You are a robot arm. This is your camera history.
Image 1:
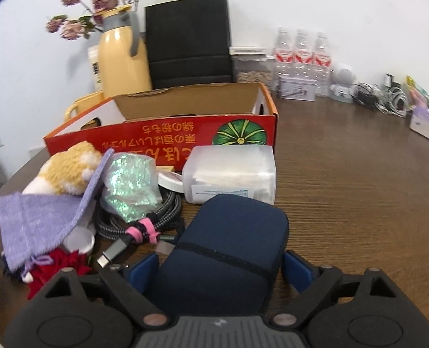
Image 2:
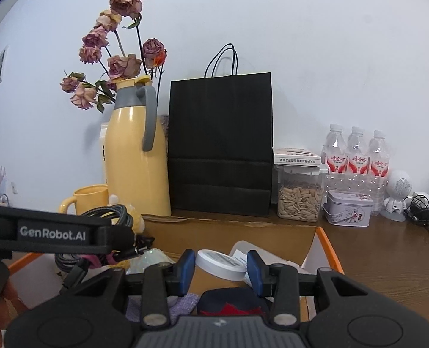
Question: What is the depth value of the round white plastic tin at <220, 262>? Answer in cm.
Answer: The image puts the round white plastic tin at <220, 262> at a depth of 12.3 cm.

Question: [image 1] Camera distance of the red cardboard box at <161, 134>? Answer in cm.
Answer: From where the picture was taken, the red cardboard box at <161, 134> is about 24.0 cm away.

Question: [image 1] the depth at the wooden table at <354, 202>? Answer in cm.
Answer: The wooden table at <354, 202> lies at roughly 20.2 cm from the camera.

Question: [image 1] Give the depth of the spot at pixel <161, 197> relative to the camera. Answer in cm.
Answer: The spot at pixel <161, 197> sits 20.4 cm from the camera.

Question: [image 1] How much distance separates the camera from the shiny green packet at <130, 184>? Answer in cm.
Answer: Relative to the camera, the shiny green packet at <130, 184> sits at a depth of 17.6 cm.

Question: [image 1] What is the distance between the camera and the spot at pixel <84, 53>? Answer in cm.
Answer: The z-distance from the camera to the spot at pixel <84, 53> is 70.1 cm.

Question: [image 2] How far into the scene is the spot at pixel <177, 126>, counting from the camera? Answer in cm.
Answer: The camera depth at the spot at pixel <177, 126> is 53.2 cm.

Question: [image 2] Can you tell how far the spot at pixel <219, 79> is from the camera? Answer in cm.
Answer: The spot at pixel <219, 79> lies at roughly 48.4 cm from the camera.

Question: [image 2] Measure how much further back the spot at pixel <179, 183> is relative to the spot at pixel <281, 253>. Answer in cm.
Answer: Relative to the camera, the spot at pixel <179, 183> is deeper than the spot at pixel <281, 253> by 26.7 cm.

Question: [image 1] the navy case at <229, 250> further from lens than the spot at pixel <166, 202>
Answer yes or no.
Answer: no

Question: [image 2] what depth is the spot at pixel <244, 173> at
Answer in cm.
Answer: The range from the camera to the spot at pixel <244, 173> is 49.2 cm.

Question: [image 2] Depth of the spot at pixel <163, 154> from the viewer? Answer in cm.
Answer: The distance between the camera and the spot at pixel <163, 154> comes out to 45.9 cm.

